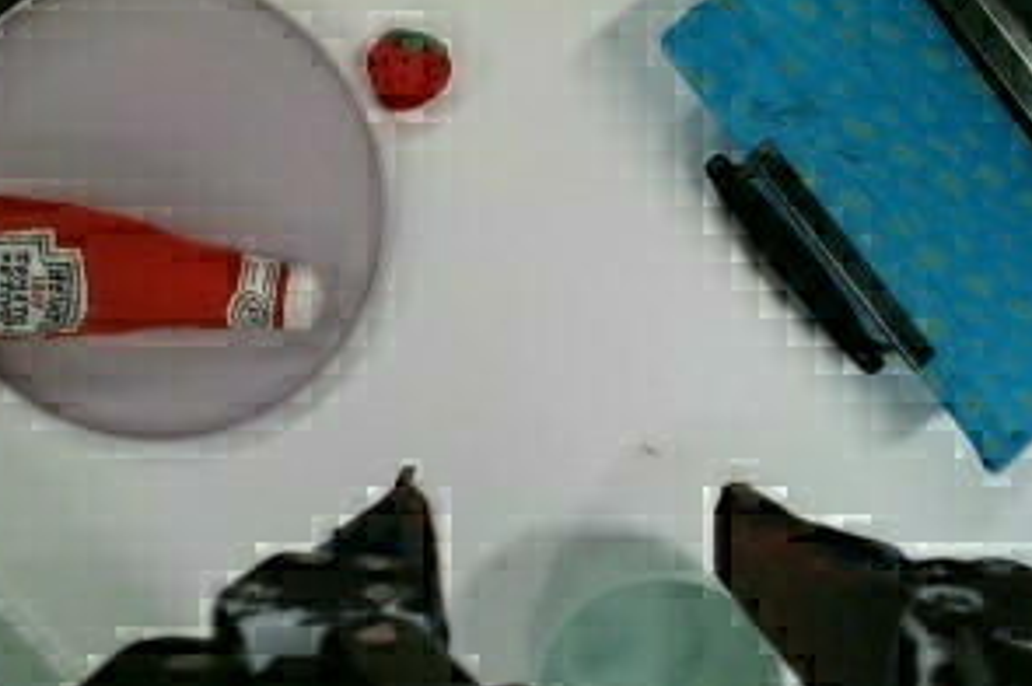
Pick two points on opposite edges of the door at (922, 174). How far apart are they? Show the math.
Actual size ≈ 13.9 cm
Endpoints: (790, 285), (1006, 106)
Size in the image = √((1006 − 790)² + (285 − 106)²) = 281 px
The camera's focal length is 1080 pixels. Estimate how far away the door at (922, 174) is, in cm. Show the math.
Depth = focal length × actual size ÷ size in the image = 1080 × 13.9 ÷ 281 = 53.4 cm
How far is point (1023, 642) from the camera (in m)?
0.112
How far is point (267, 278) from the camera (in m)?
0.547
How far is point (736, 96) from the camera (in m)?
0.552
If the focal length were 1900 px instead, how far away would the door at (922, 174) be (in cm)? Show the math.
Depth = focal length × actual size ÷ size in the image = 1900 × 13.9 ÷ 281 = 94.0 cm
